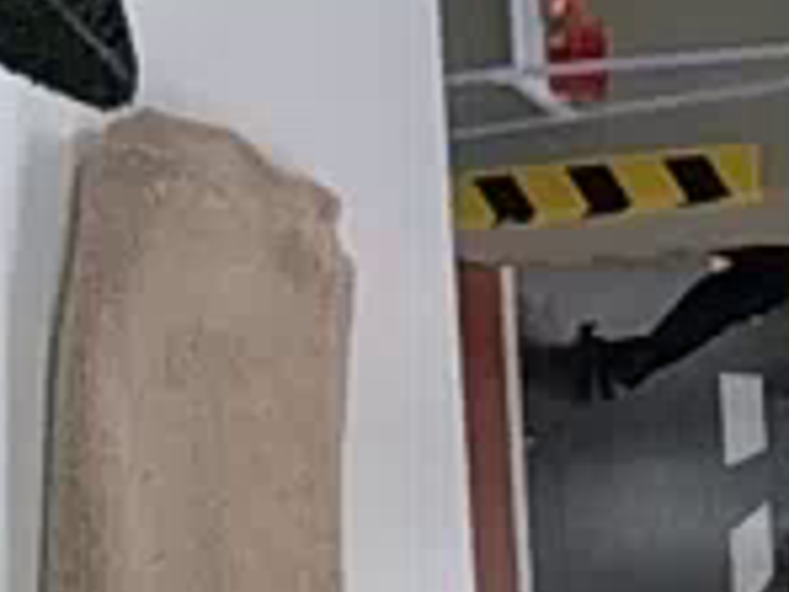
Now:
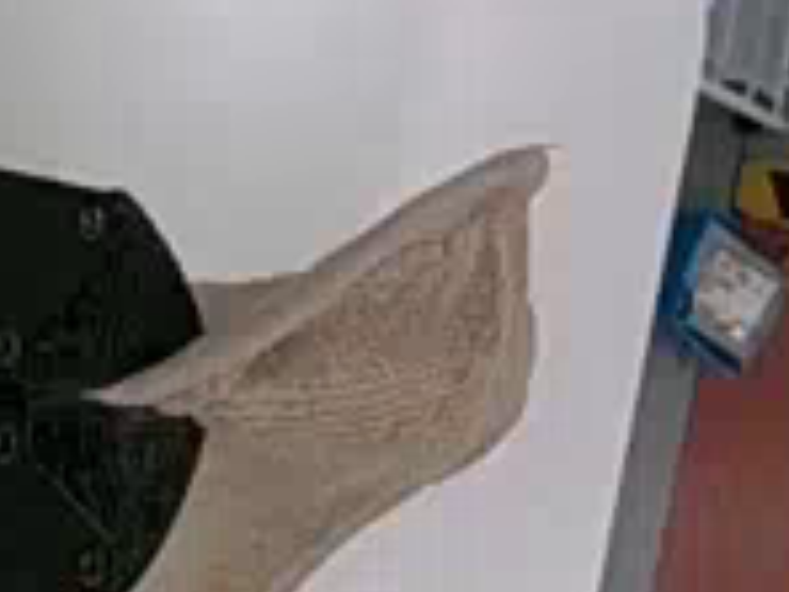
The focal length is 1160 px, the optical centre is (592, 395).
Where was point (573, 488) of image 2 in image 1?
[424, 222]
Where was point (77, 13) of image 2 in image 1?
out of view
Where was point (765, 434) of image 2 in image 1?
hidden
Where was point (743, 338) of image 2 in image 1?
hidden
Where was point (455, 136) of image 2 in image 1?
out of view
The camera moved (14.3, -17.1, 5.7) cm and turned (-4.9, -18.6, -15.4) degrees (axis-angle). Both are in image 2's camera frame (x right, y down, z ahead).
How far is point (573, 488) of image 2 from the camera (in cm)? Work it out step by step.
Match in image 1: (424, 222)
Lens distortion: small
With the camera's turn undone = (424, 222) rotated by (4.9, 18.6, 15.4) degrees = (868, 128)
Shift in y = 128 − 488 = -360 px
Pixels from centre = 128 − 395 = -267 px
Depth = (focal length × move down − pixels from centre × move ahead) / shift = (1160 × (-17.1) − (-267) × 5.7) / (-360) = (-19836 − (-1521.9)) / (-360) = -18314.1 / (-360) = 50.9 cm
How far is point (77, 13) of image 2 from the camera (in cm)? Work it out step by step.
Match in image 1: out of view, so can't triangulate
Depth ≈ 28.8 cm
